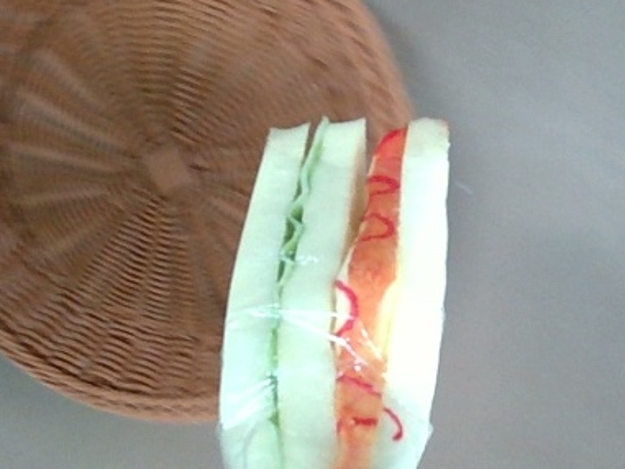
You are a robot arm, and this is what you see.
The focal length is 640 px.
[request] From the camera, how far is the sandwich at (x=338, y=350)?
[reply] 14.7 cm.
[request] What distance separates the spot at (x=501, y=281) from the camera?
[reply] 39.1 cm.
